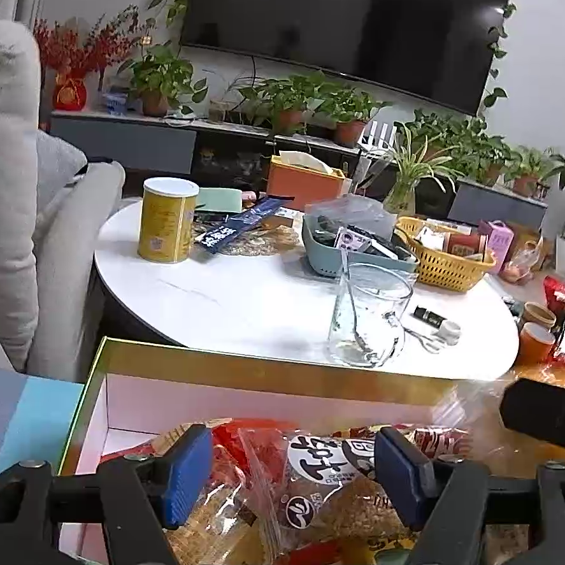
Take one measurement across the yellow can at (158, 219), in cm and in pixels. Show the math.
Physical span ≈ 8.0 cm
Edge pixels: (140, 217), (192, 223)
Span in pixels = √((192 − 140)² + (223 − 217)²) = 52 px
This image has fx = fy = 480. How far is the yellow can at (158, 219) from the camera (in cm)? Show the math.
Depth = focal length × physical span ÷ span in pixels = 480 × 8.0 ÷ 52 = 73.8 cm
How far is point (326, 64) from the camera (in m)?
2.066
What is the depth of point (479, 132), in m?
2.357
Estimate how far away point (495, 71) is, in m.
2.196
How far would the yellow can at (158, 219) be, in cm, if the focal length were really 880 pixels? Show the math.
Depth = focal length × physical span ÷ span in pixels = 880 × 8.0 ÷ 52 = 135.4 cm
